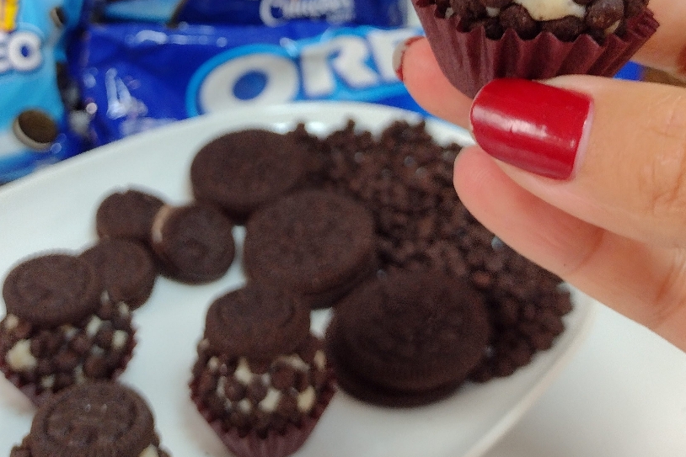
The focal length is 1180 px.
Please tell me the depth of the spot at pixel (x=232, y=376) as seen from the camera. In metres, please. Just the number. 0.202
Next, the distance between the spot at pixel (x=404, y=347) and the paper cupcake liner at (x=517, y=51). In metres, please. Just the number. 0.068
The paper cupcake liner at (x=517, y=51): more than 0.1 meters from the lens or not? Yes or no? yes
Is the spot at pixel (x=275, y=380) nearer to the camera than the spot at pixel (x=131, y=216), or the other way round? spot at pixel (x=275, y=380)
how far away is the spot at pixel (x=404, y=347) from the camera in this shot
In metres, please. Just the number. 0.212
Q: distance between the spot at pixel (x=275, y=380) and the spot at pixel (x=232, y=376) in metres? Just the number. 0.008
